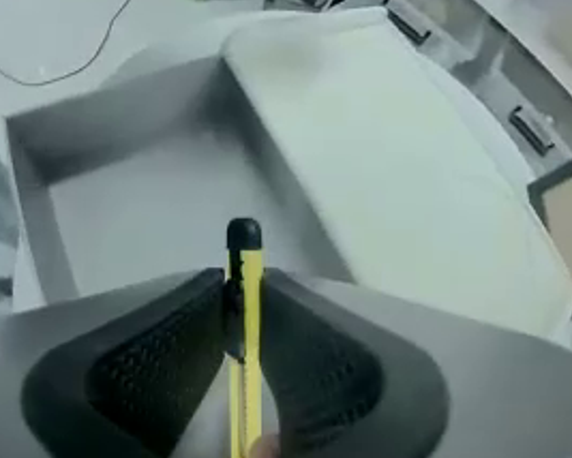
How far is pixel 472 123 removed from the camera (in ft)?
1.130

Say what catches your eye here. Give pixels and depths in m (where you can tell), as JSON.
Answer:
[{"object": "yellow utility knife", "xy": [245, 360], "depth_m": 0.115}, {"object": "open box", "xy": [127, 200]}]

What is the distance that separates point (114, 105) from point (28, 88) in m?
1.050

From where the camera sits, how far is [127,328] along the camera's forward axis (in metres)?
0.072

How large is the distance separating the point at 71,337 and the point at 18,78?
3.970 ft

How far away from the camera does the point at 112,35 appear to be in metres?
0.923

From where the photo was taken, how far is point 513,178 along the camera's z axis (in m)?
0.338

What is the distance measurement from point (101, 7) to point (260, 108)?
1289 millimetres

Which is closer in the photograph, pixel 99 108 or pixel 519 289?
pixel 99 108

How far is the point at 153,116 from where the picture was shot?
16.7 cm

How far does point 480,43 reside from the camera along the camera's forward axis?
0.792 meters

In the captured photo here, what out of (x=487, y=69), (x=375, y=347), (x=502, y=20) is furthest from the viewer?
(x=487, y=69)

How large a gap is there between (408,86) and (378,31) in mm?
49

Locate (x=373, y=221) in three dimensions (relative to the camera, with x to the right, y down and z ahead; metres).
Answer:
(0.043, -0.003, 0.164)

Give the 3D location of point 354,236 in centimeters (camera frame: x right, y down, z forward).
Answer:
(3.2, 0.4, 15.9)

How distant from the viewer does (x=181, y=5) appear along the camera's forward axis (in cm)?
104.4

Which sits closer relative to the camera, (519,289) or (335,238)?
(335,238)

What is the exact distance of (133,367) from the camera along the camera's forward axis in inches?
2.89
